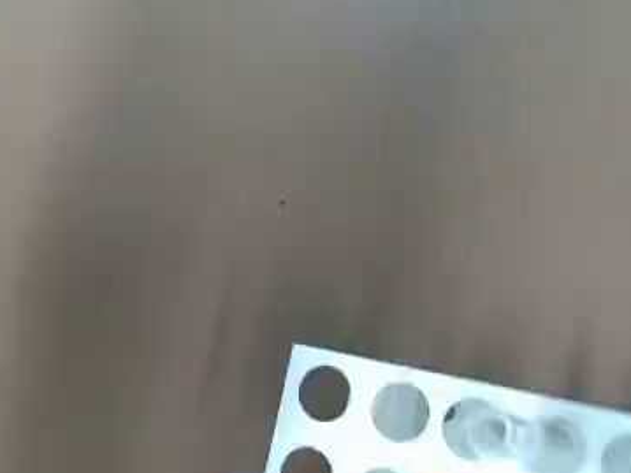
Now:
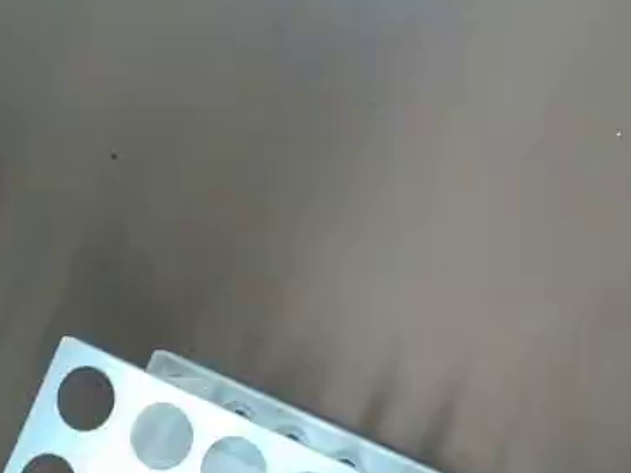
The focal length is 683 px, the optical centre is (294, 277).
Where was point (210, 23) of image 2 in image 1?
[343, 67]
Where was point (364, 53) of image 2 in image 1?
[490, 57]
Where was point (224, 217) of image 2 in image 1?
[392, 230]
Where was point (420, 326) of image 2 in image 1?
[603, 288]
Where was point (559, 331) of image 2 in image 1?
out of view
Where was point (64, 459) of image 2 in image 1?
[315, 449]
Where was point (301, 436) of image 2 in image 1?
[511, 411]
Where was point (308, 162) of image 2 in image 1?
[460, 165]
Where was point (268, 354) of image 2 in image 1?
[460, 343]
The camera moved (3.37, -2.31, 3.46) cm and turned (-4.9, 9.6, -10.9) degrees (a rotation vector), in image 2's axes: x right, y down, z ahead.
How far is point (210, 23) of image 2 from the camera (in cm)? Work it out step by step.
Same point in image 1: (343, 67)
Lens distortion: small
With the camera's turn undone = (343, 67) rotated by (4.9, -9.6, 10.9) degrees = (274, 5)
Disparity in x = 274 - 210 = 64 px
Pixels from centre = 274 - 294 = -20 px
Depth = (focal length · move right - pixels from centre · move ahead) / disparity = (683 · 3.37 - (-20) · 3.46) / 64 = (2301.71 - (-69.2)) / 64 = 2370.91 / 64 = 37.0 cm
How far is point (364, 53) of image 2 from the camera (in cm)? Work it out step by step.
Same point in image 1: (490, 57)
Lens distortion: small
With the camera's turn undone = (490, 57) rotated by (4.9, -9.6, 10.9) degrees = (418, 31)
Disparity in x = 418 - 364 = 54 px
Pixels from centre = 418 - 294 = 124 px
Depth = (focal length · move right - pixels from centre · move ahead) / disparity = (683 · 3.37 - 124 · 3.46) / 54 = (2301.71 - 429.04) / 54 = 1872.67 / 54 = 34.7 cm
